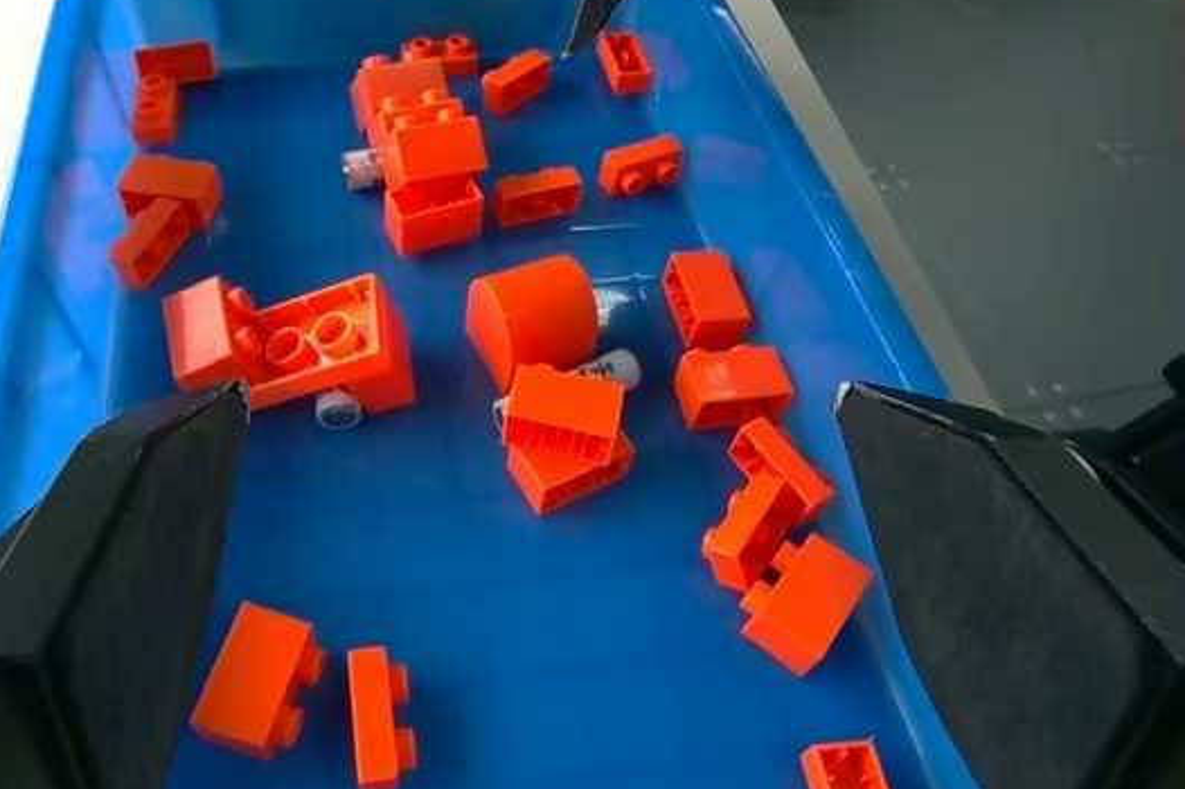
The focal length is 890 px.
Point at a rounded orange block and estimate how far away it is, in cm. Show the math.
Location: (528, 316)
Endpoints: (474, 341), (596, 295)
Size in the image = sqrt((596 - 474)^2 + (341 - 295)^2) = 130 px
Actual size: about 4.1 cm
Distance = focal length * actual size / size in the image = 890 * 4.1 / 130 = 28.1 cm
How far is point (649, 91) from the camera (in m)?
0.359
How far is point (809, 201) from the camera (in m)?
0.257
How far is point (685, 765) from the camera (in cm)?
21.1
